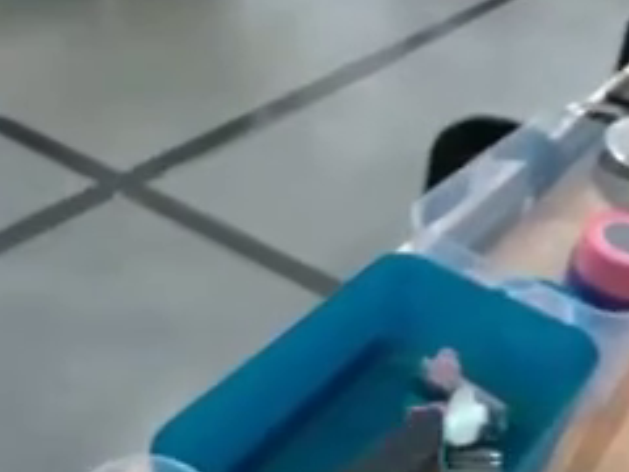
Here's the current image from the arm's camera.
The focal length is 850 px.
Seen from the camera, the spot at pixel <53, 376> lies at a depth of 172.6 centimetres.
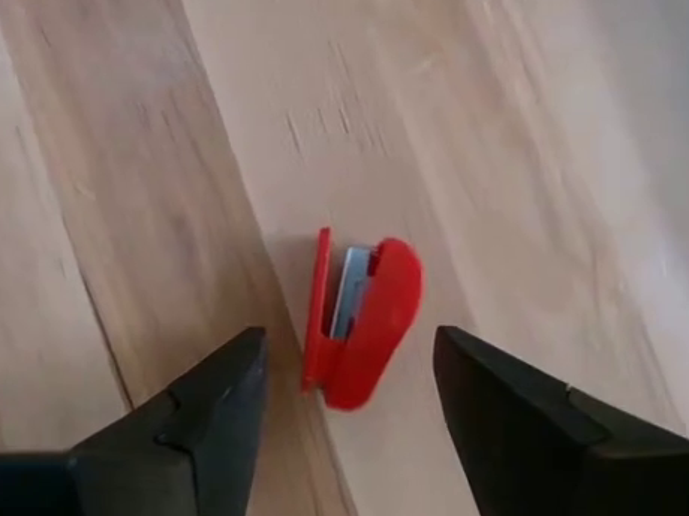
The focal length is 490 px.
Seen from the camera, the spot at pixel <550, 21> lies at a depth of 13.0 centimetres.
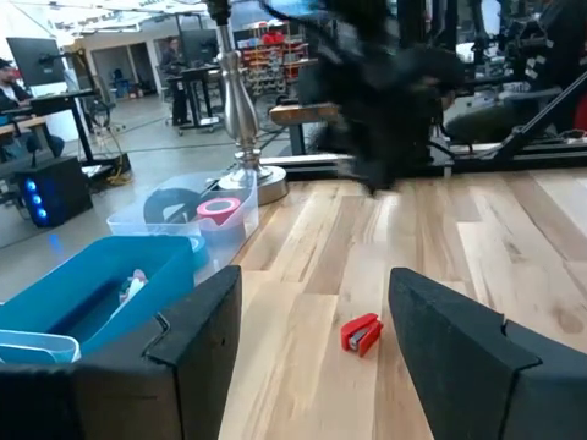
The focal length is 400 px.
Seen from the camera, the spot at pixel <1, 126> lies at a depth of 312.6 centimetres.
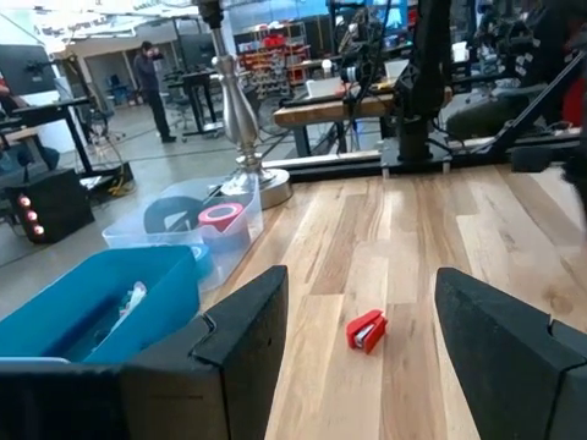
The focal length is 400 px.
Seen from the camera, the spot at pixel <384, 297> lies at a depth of 40.5 centimetres.
